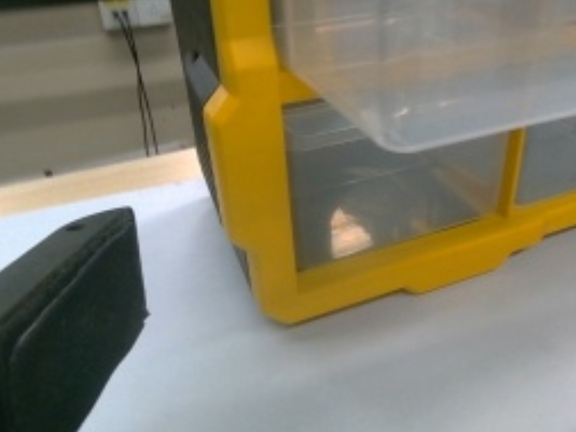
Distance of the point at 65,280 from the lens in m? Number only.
0.073
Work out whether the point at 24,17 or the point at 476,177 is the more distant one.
point at 24,17
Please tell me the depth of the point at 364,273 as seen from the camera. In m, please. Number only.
0.227
